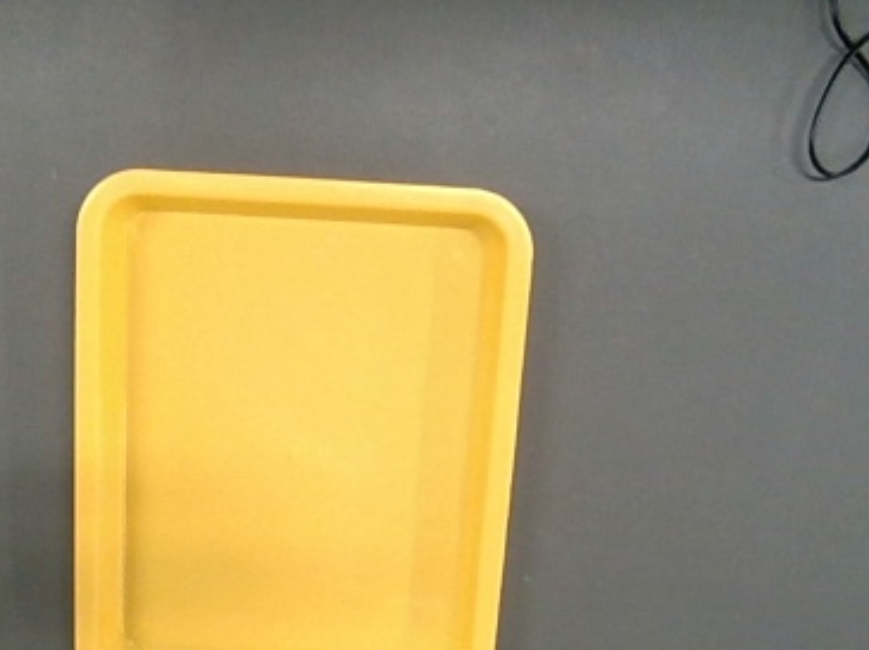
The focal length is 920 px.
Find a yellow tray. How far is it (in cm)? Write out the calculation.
Pixel: (301, 446)
Endpoints: (73, 431), (513, 459)
Apparent span = sqrt((513 - 73)^2 + (459 - 431)^2) = 441 px
True span: about 26.6 cm
Distance = focal length * true span / apparent span = 920 * 26.6 / 441 = 55.5 cm
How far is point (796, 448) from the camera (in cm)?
57.7
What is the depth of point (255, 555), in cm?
59.8
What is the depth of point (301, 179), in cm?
53.2
